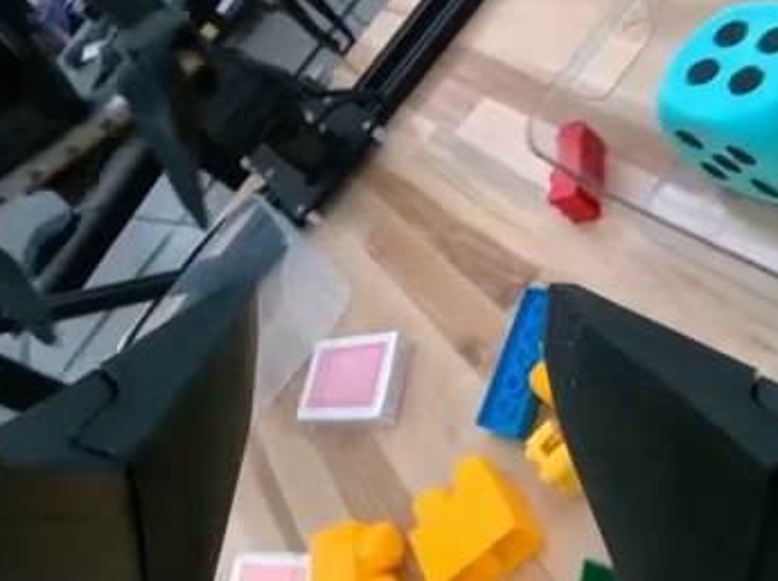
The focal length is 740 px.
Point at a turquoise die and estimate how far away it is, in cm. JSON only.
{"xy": [756, 61], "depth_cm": 36.1}
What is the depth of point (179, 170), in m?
0.324
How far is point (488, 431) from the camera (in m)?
0.465
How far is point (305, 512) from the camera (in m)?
0.542
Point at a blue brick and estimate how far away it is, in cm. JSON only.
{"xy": [510, 406], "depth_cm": 45.0}
